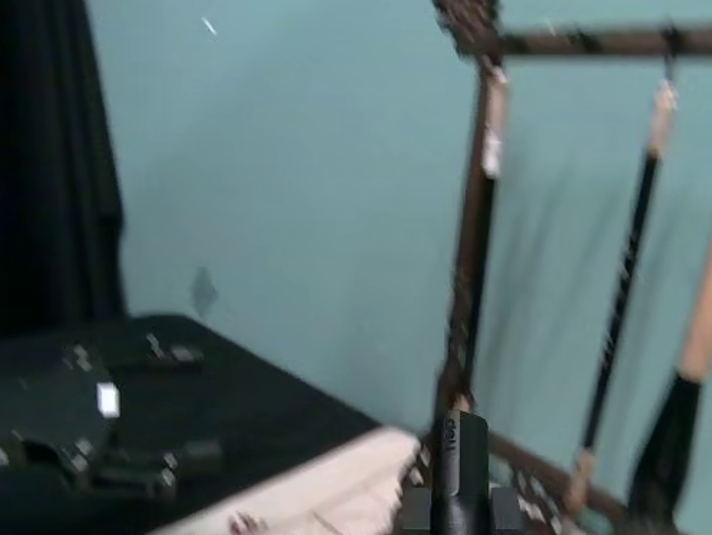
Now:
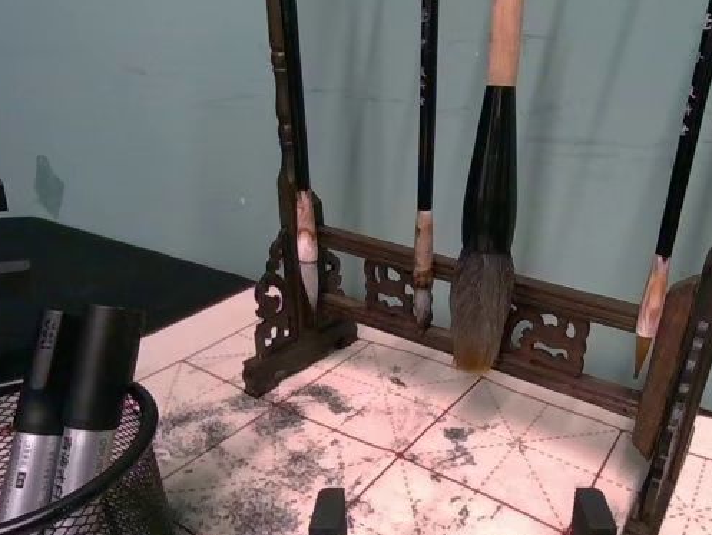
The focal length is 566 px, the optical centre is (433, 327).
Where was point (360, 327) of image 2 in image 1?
hidden
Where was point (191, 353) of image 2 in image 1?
[321, 506]
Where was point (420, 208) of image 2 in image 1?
[583, 447]
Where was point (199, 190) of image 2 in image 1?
[341, 328]
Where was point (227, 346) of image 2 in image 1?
[354, 503]
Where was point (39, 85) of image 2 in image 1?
[216, 212]
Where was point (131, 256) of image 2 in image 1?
[266, 374]
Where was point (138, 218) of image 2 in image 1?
[277, 338]
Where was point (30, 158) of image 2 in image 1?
[193, 267]
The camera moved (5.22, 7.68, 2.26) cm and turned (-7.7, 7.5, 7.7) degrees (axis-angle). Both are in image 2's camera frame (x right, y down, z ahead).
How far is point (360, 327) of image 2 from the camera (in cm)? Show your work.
In image 1: hidden, so can't triangulate
Depth by eye ≈ 46.1 cm
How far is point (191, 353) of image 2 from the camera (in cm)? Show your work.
In image 1: (321, 506)
Lens distortion: small
Without the rotation = (321, 506) rotated by (7.7, -7.5, -7.7) degrees = (267, 448)
Shift in y = 448 - 353 = 95 px
Pixels from centre = 448 - 327 = 121 px
Depth = (focal length × move down - pixels from centre × move ahead) / shift = (566 × 7.68 - 121 × 2.26) / 95 = (4346.88 - 273.46) / 95 = 4073.42 / 95 = 42.9 cm
